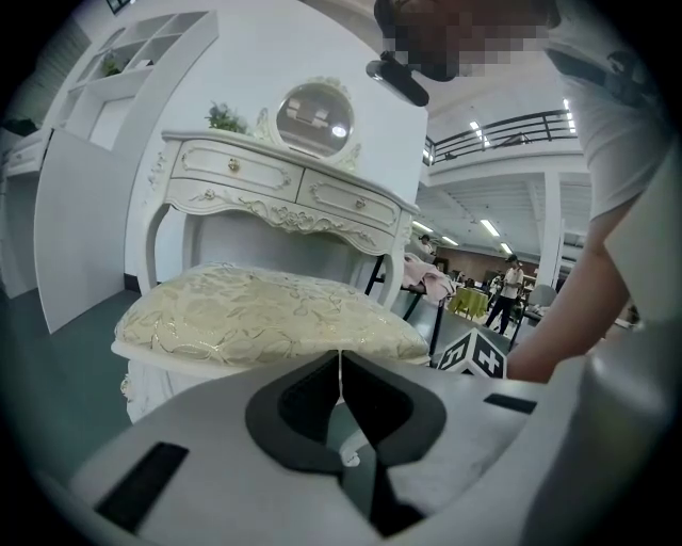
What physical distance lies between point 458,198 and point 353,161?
3336 millimetres

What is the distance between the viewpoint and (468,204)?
9.578ft

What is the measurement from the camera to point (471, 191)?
239.6 centimetres

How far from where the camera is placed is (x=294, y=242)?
34.55 inches

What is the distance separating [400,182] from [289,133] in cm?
79.7

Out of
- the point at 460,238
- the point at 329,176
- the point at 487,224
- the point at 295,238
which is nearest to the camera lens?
the point at 329,176

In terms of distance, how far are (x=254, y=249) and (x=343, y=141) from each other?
2.727 feet

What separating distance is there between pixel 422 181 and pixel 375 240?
307.7 cm

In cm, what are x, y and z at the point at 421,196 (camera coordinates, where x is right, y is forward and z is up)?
(187.8, 331.9, 178.9)

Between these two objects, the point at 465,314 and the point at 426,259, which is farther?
the point at 465,314

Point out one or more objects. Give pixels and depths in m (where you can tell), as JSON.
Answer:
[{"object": "stool", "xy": [268, 315]}, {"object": "white dressing table", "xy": [289, 187], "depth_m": 0.449}]

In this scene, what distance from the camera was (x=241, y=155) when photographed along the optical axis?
357 millimetres

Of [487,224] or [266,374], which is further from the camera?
[487,224]

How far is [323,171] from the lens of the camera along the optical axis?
463 millimetres

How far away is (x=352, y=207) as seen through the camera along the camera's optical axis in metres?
0.522

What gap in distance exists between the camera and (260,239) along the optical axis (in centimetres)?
79.7

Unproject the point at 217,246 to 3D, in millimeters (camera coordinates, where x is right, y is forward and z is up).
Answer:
(-641, 723, 141)

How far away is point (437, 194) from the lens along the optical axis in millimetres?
2997
